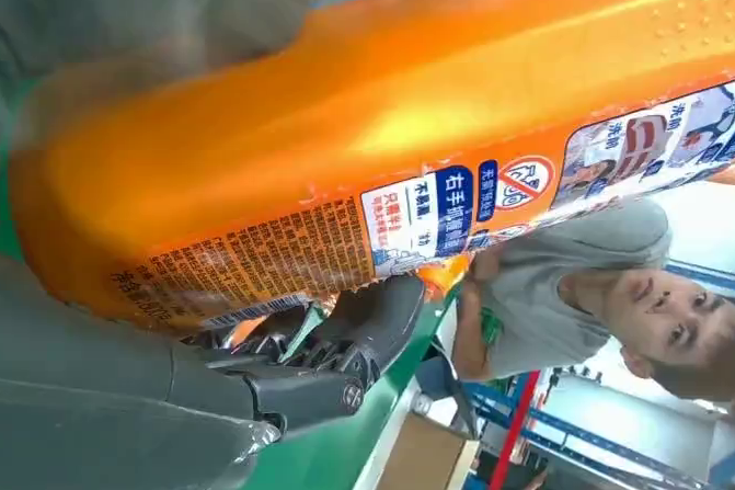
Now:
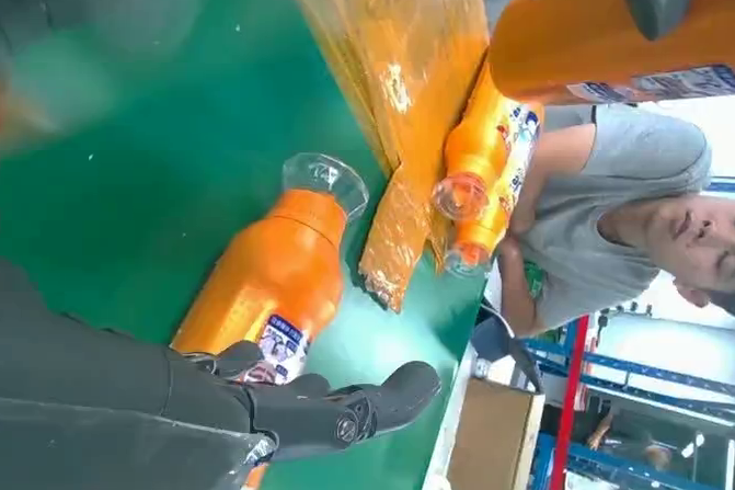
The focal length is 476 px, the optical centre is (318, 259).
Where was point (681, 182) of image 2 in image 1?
[640, 258]
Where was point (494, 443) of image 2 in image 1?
[420, 480]
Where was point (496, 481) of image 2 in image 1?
out of view
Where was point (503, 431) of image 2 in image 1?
[431, 470]
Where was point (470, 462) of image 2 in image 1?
out of view
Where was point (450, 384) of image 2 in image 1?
[387, 414]
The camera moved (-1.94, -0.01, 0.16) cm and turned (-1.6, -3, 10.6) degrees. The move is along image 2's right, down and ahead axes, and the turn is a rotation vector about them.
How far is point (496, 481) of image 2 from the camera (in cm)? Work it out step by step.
Match in image 1: out of view, so can't triangulate
Depth by eye ≈ 79.5 cm
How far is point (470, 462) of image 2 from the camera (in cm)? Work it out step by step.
Match in image 1: out of view, so can't triangulate
Depth by eye ≈ 82.3 cm
